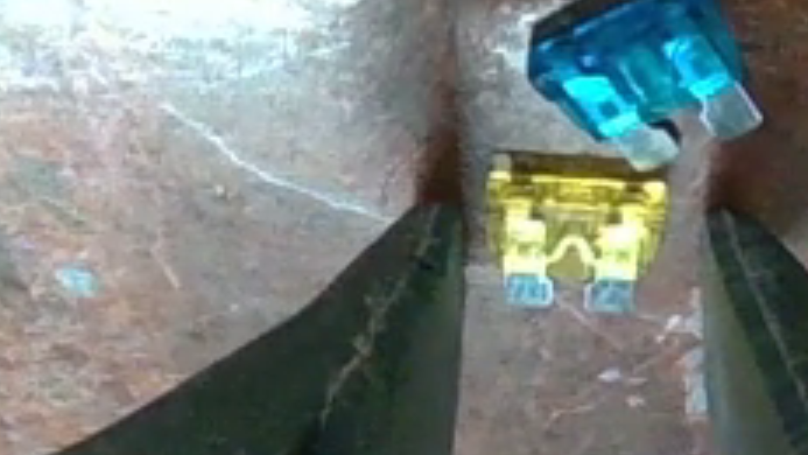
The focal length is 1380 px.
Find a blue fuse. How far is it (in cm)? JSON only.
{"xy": [624, 68], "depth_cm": 13.1}
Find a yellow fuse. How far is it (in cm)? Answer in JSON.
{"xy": [568, 218], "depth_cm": 14.3}
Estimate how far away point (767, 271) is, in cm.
12.6
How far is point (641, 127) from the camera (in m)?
0.136
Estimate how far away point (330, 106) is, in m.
0.140
